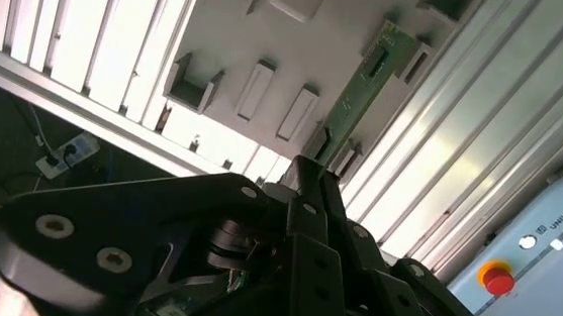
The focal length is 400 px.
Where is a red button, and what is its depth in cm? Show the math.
Pixel: (498, 280)
Edges: (487, 271), (509, 292)
Span in the image = √((509 − 487)² + (292 − 271)²) = 30 px
Actual span ≈ 3.1 cm
Depth = focal length × actual span ÷ span in the image = 400 × 3.1 ÷ 30 = 41.3 cm
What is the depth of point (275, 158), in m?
0.426
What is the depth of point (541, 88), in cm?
37.2
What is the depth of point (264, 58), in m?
0.366
